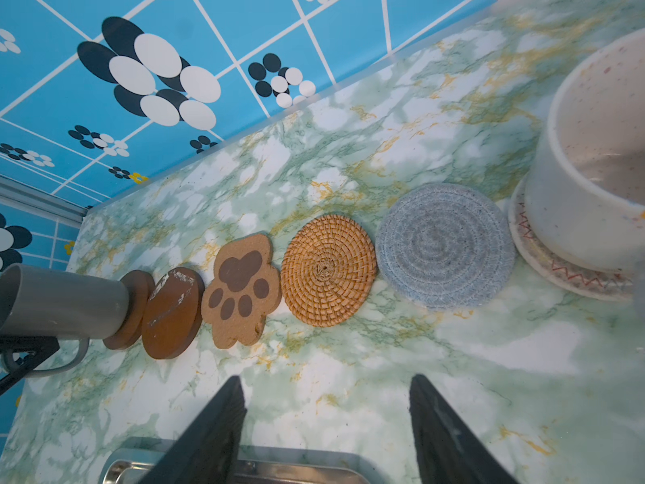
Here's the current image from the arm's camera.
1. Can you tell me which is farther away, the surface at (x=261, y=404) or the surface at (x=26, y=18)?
The surface at (x=26, y=18)
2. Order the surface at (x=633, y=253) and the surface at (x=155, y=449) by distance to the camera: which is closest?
The surface at (x=633, y=253)
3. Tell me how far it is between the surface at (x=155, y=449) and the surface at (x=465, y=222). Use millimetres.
394 millimeters
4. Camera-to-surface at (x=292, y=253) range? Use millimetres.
298 millimeters
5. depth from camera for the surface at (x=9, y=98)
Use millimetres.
411 millimeters
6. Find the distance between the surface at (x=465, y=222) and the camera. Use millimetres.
221 millimeters
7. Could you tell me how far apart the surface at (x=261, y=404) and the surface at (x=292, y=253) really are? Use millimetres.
142 millimeters
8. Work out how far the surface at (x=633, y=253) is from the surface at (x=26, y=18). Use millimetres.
592 millimeters
